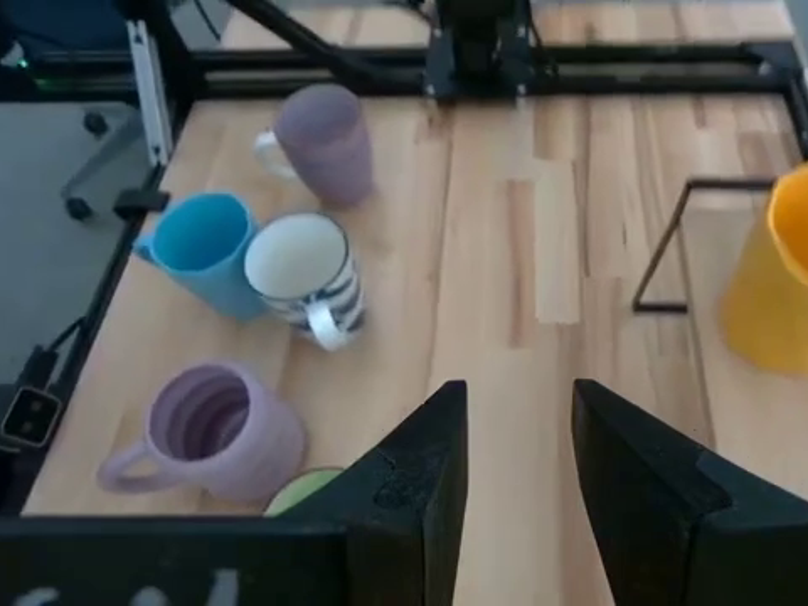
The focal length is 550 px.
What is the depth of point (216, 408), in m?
0.438
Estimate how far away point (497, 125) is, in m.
0.645
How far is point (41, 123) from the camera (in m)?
1.922
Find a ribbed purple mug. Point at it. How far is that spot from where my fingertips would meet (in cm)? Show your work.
Where the fingertips would meet: at (526, 399), depth ~ 10.9 cm
Ribbed purple mug: at (226, 451), depth ~ 36.1 cm
Forward = object depth - fingertip depth = 36.1 - 10.9 = 25.2 cm
Right of the fingertips ~ -17.5 cm
Down from the fingertips ~ 7.8 cm
Distance = sqrt(forward**2 + right**2 + down**2) = sqrt(25.2**2 + (-17.5)**2 + 7.8**2) = 31.7 cm
